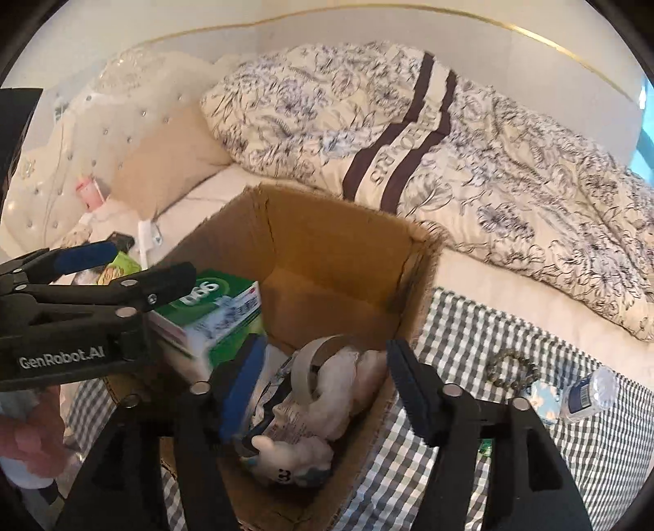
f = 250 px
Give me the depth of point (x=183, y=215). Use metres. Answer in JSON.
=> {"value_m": 0.521}
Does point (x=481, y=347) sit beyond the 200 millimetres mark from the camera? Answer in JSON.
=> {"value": true}
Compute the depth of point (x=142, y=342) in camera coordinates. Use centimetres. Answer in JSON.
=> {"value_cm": 6.0}
